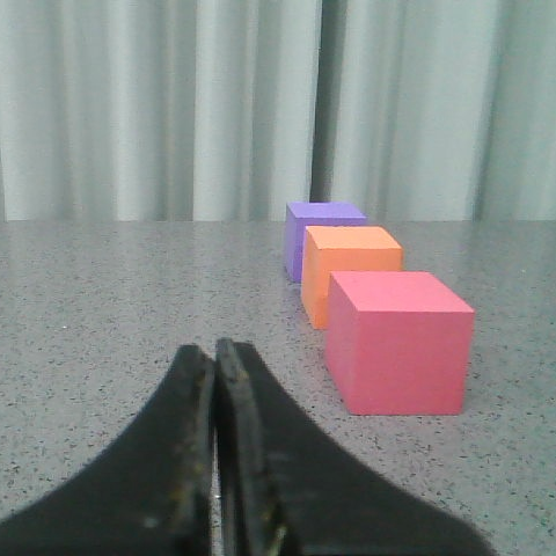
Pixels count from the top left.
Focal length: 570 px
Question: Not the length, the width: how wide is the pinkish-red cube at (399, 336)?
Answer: Just about 8.0 cm.

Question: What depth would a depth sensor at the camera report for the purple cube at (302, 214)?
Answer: The purple cube at (302, 214) sits about 49.5 cm away.

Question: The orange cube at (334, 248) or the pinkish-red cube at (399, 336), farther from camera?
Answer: The orange cube is the more distant one.

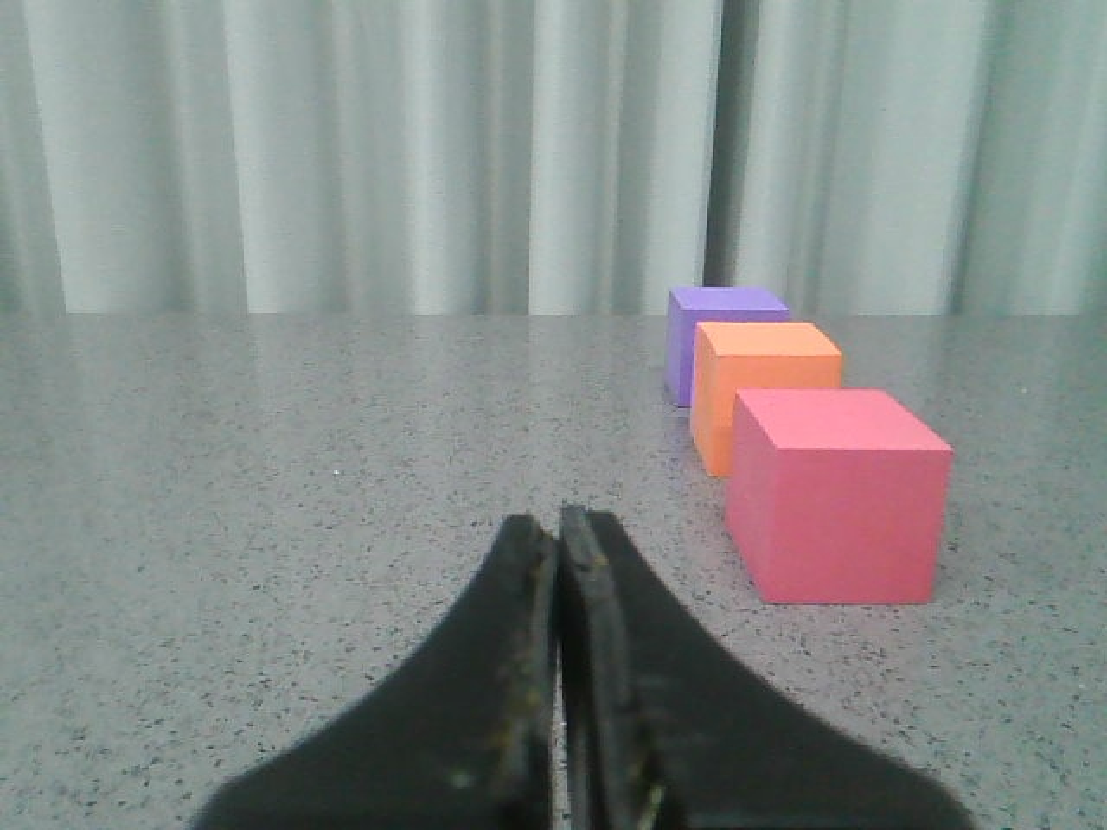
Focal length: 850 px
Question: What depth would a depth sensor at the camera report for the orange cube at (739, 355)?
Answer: The orange cube at (739, 355) sits about 39.0 cm away.

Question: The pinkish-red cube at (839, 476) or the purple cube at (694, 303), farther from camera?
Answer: The purple cube is the more distant one.

